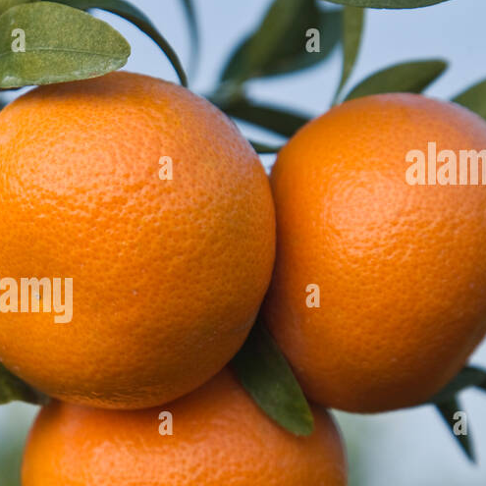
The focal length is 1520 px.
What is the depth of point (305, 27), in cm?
42.7
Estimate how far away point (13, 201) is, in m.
0.30
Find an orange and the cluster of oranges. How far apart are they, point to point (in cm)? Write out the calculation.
Orange: pixel (113, 239), depth ~ 29.8 cm
Cluster of oranges: pixel (161, 314), depth ~ 30.1 cm
Gap across the image ~ 1.8 cm
Depth gap = 30.1 - 29.8 = 0.3 cm
Straight-line distance = sqrt(gap across the image**2 + depth gap**2) = sqrt(1.8**2 + 0.3**2) = 1.8 cm
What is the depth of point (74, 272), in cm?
30.2
